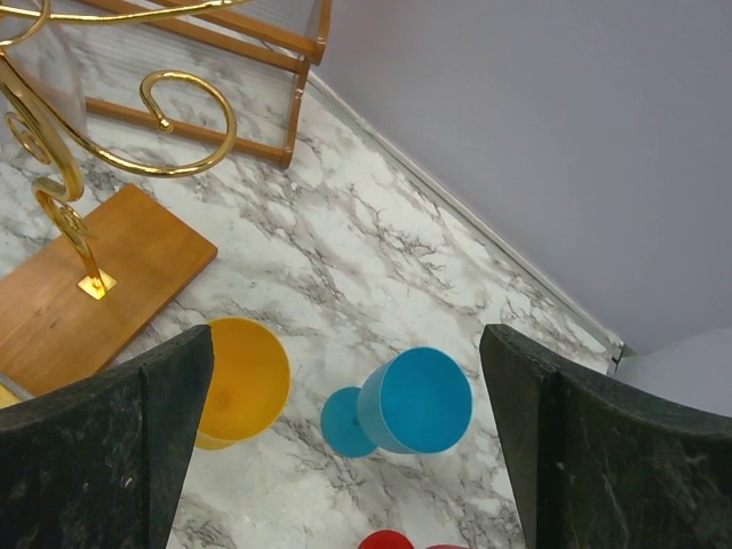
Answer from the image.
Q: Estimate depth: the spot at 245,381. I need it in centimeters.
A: 38.1cm
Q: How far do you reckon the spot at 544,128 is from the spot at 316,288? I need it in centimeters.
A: 34.2cm
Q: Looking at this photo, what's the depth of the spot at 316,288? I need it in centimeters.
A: 54.1cm
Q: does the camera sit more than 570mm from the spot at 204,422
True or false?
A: false
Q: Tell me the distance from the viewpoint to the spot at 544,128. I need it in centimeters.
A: 55.2cm
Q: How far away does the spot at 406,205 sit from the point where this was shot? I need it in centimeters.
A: 64.7cm
